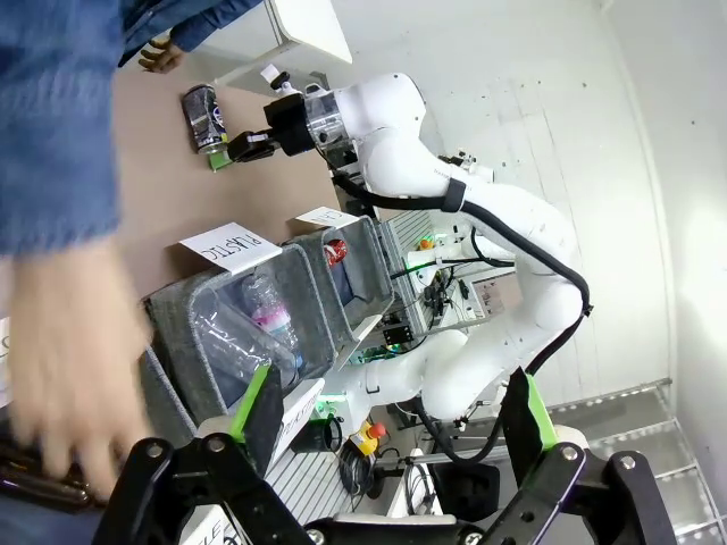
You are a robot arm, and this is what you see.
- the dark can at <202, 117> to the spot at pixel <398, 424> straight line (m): 3.03
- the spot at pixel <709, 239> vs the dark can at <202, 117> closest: dark can at <202, 117>
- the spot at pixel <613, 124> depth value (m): 2.61
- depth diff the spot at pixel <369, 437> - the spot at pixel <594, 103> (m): -1.51
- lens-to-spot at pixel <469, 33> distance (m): 2.69
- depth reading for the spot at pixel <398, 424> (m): 3.21
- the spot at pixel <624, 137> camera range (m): 2.62
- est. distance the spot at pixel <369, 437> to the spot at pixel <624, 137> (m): 2.94
